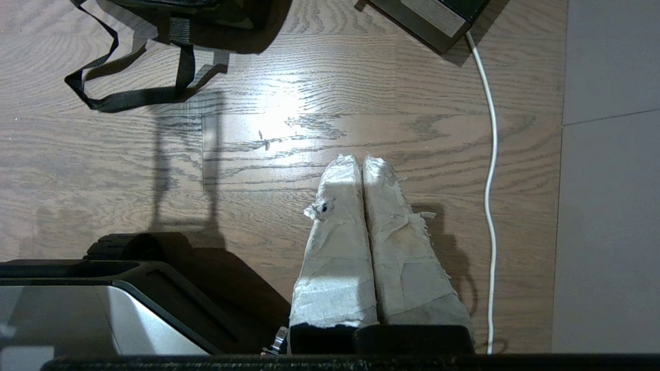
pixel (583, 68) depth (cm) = 51.0
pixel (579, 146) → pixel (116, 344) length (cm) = 67.3
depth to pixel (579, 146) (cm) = 52.1
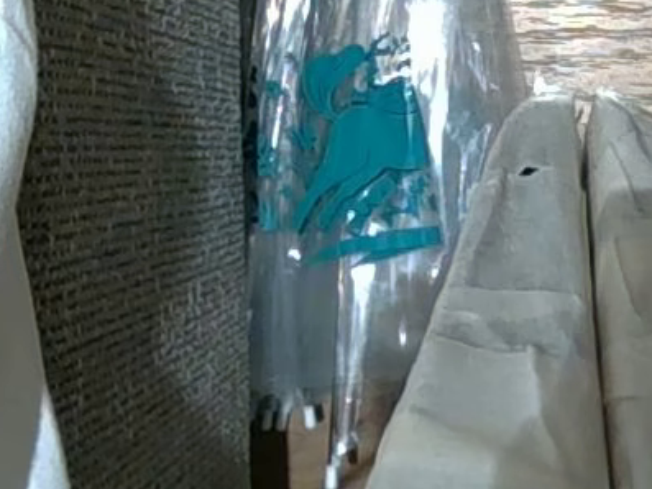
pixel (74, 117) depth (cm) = 30.0
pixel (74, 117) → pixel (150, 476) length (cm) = 12.5
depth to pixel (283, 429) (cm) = 59.1
